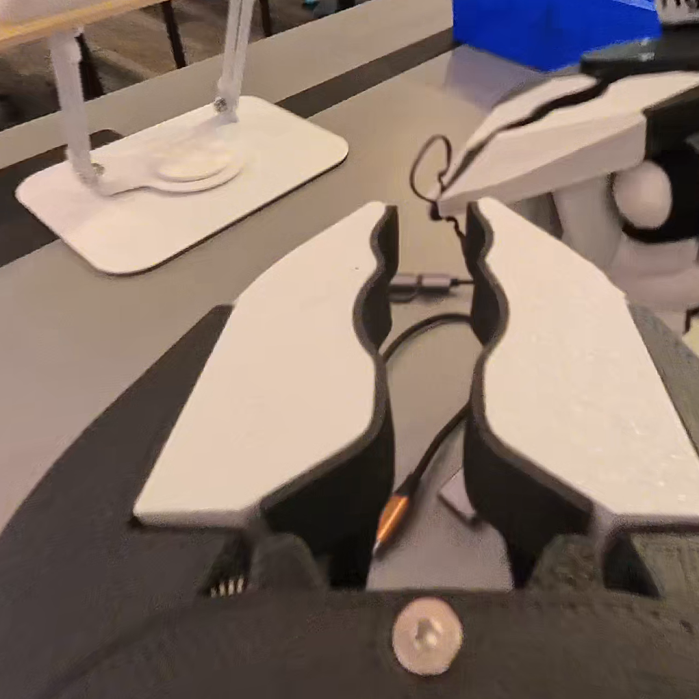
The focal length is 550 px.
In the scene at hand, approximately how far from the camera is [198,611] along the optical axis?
0.06 metres

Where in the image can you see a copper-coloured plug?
[391, 521]

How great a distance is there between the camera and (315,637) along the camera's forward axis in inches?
2.17

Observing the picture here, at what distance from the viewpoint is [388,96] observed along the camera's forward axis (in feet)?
1.76

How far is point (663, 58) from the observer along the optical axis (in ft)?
0.54

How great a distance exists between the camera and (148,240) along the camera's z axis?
40.9 centimetres

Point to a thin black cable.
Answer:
(424, 165)

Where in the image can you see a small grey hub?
(410, 285)

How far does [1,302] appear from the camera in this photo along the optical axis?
0.39 metres

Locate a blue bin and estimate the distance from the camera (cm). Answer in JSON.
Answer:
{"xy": [541, 1], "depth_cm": 49.8}

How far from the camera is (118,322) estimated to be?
369 millimetres

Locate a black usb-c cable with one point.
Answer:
(438,320)

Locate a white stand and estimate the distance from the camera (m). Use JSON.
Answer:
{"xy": [172, 165], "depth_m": 0.450}
